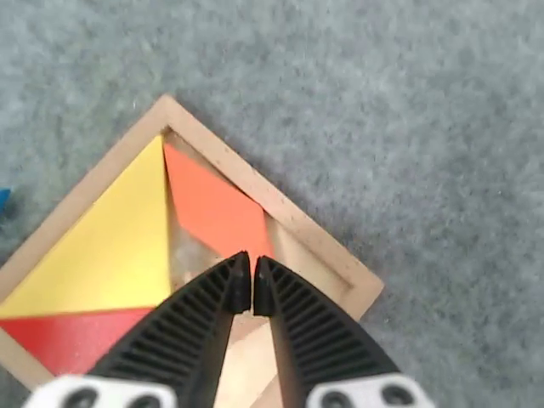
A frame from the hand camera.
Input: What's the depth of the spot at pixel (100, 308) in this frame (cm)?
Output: 15.1 centimeters
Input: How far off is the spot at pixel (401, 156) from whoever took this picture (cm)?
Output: 17.4 centimeters
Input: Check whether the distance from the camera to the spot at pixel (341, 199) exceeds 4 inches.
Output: Yes
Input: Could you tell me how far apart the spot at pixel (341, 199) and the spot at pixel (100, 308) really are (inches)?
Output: 4.3 inches
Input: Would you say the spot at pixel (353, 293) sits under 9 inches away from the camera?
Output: Yes
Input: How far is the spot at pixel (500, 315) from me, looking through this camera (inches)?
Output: 6.7 inches
